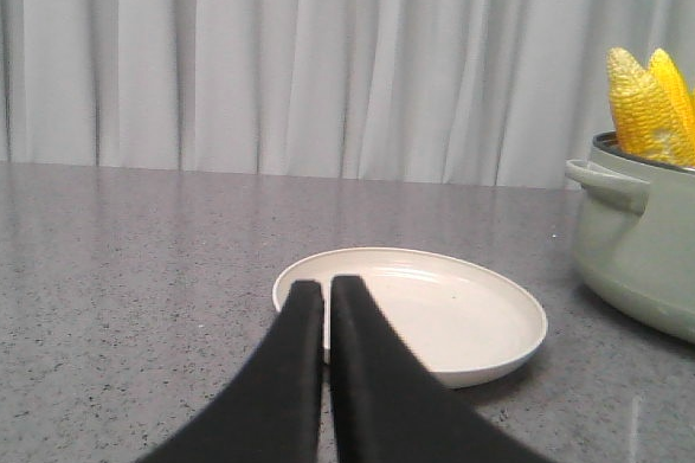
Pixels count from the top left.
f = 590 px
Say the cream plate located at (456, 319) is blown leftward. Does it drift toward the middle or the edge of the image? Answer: The middle
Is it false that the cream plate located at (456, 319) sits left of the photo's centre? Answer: Yes
